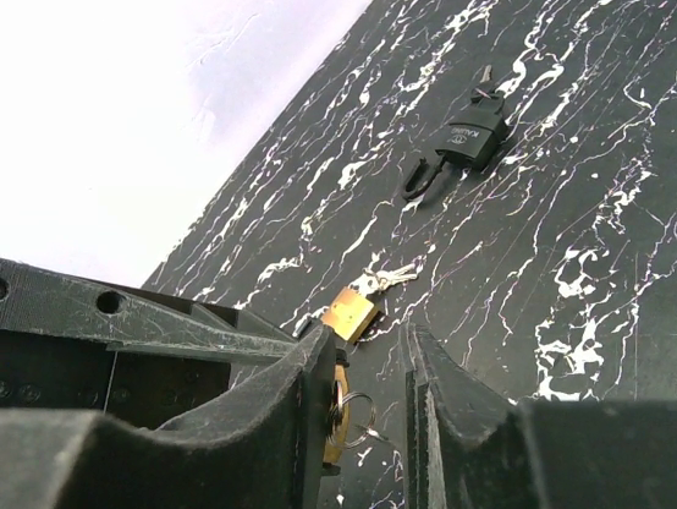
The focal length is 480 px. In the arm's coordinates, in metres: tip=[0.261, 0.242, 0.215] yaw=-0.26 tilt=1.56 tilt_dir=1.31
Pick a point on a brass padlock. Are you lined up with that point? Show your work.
Brass padlock: at (351, 311)
Going straight down, the gripper lands at: (552, 485)
Offset right in the image ~ -0.134 m
Offset up in the image ~ 0.165 m
Image right, in the arm's axes = (cos(yaw), sin(yaw)) = (cos(-0.26), sin(-0.26)) = (0.966, -0.257)
Image up, in the arm's axes = (-sin(yaw), cos(yaw)) = (0.257, 0.966)
Move = offset right * image right + offset up * image up = -0.134 * (0.966, -0.257) + 0.165 * (0.257, 0.966) = (-0.087, 0.194) m
Goal = tip + move = (0.261, 0.242) + (-0.087, 0.194) = (0.174, 0.436) m
Length of the move = sqrt((-0.087)**2 + 0.194**2) = 0.213 m
Lined up (within 0.02 m)? 0.213 >= 0.02, so no
